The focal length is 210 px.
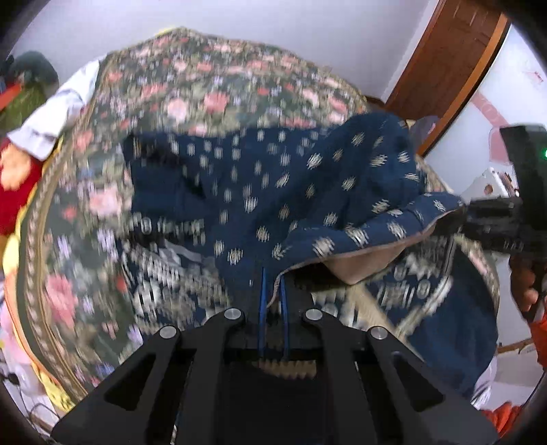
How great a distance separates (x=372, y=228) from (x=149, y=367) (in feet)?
0.44

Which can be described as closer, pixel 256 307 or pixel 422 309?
pixel 256 307

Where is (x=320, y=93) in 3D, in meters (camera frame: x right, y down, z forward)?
(0.104, -0.280, 0.398)

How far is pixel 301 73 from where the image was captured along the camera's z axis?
46.1 centimetres

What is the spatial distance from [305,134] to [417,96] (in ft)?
7.08

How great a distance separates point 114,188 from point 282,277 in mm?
274

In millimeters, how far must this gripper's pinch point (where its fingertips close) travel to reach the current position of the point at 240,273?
59

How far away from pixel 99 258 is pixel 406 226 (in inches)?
11.51

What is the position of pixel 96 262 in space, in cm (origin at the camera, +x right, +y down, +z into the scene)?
(-20.0, 4.7, 17.0)

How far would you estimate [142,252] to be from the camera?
8.08 inches

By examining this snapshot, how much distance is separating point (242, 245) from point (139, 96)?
445 mm

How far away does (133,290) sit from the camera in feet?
0.60

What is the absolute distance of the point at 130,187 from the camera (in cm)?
24.7

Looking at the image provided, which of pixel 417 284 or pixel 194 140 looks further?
pixel 194 140

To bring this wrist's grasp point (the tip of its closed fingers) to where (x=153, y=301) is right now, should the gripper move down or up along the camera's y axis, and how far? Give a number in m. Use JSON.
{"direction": "down", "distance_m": 0.051}

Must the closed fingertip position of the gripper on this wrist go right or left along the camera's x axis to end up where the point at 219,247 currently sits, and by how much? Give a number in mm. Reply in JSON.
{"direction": "left", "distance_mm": 53}

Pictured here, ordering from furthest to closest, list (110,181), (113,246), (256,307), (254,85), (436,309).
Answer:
1. (254,85)
2. (110,181)
3. (113,246)
4. (436,309)
5. (256,307)

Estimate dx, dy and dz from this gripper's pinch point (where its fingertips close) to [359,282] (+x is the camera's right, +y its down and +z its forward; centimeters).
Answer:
(6.8, 1.4, 2.0)

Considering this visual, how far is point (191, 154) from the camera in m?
0.21

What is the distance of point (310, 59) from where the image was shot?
1329mm

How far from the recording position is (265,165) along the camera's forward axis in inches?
8.81

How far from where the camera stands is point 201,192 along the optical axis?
8.88 inches

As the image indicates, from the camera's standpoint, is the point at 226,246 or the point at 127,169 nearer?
the point at 226,246

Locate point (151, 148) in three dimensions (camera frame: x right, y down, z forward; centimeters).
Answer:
(-14.5, -8.6, 21.0)

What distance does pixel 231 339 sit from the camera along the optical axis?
6.9 centimetres

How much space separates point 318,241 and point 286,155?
0.14 meters

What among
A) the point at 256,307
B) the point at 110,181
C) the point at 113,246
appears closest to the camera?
the point at 256,307
